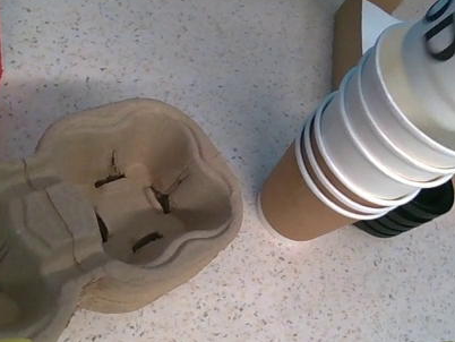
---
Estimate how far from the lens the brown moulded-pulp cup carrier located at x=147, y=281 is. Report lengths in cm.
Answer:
approximately 21.2 cm
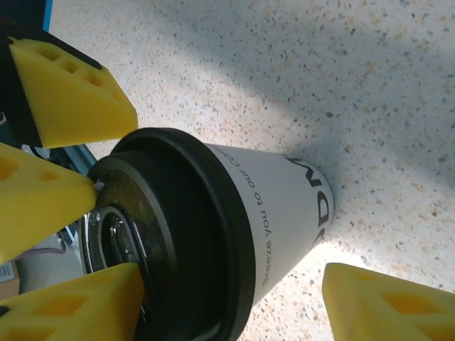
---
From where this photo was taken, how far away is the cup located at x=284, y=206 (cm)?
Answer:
approximately 11.2 cm
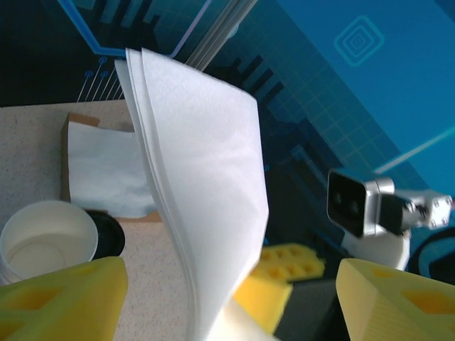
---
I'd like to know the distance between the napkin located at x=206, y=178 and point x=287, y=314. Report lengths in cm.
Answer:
approximately 9.9 cm
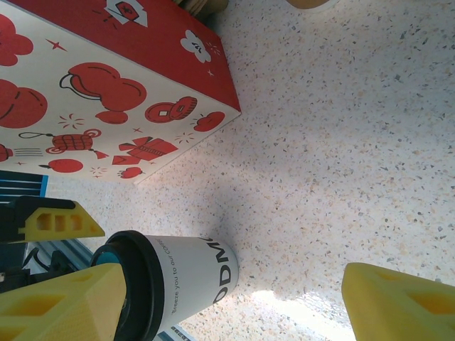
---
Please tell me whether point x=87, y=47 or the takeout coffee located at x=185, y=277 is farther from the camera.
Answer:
the takeout coffee located at x=185, y=277
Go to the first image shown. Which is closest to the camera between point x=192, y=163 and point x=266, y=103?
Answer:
point x=192, y=163
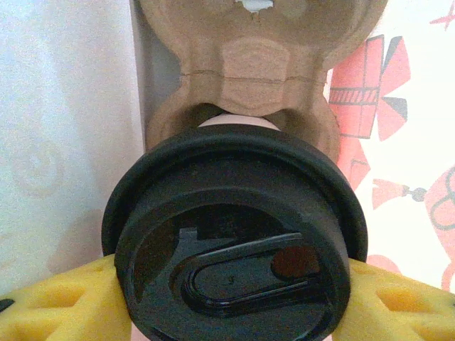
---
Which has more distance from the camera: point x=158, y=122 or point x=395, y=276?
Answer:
point x=158, y=122
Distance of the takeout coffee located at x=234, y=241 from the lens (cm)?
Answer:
approximately 7.3 cm
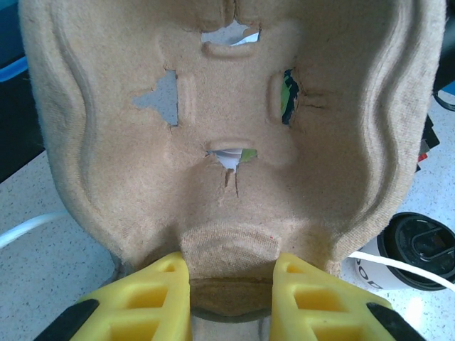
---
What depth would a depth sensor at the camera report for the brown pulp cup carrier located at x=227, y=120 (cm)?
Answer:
approximately 10.6 cm
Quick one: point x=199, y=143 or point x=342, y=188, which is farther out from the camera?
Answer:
point x=199, y=143
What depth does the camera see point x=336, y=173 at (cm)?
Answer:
approximately 8.6 cm
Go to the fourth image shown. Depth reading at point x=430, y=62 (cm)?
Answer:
approximately 19.2 cm
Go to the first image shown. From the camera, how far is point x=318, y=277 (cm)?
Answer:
approximately 36.9 cm
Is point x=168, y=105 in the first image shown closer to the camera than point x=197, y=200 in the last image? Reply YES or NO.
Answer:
NO
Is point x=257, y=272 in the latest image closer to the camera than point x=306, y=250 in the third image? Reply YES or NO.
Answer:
YES
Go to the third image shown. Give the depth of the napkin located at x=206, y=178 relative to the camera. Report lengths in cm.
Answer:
approximately 13.8 cm
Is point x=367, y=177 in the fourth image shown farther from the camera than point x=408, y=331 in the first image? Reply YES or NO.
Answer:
NO
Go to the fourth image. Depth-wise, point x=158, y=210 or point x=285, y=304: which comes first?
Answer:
point x=285, y=304
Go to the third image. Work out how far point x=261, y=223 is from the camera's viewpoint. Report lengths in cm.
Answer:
approximately 15.8 cm
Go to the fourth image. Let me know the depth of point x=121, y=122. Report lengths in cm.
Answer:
approximately 26.4 cm
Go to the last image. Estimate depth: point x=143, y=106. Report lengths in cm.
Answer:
approximately 9.4 cm
